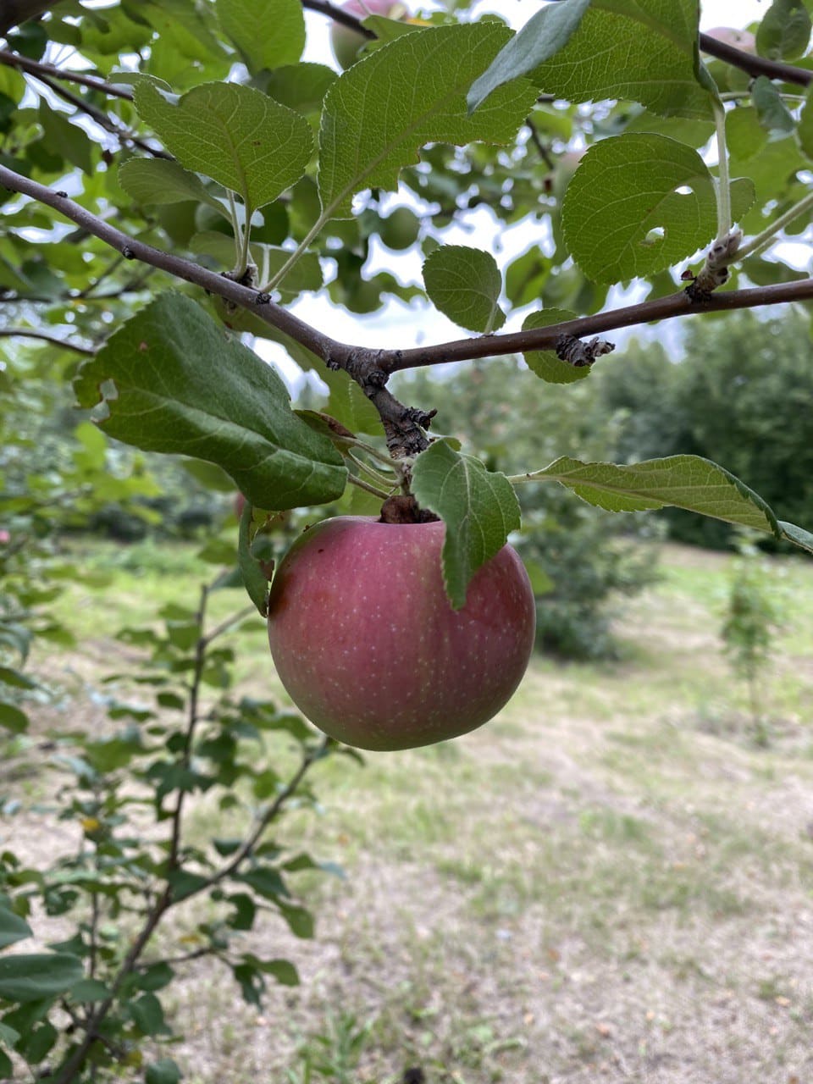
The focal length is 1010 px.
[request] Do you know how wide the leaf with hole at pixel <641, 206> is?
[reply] 45 mm
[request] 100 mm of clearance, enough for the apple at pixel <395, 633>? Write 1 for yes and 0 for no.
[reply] 1
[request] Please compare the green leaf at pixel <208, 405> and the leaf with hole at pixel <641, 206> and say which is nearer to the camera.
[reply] The green leaf
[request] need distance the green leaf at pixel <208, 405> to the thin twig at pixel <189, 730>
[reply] 501 mm
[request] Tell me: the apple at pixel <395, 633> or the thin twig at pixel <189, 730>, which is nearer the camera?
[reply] The apple
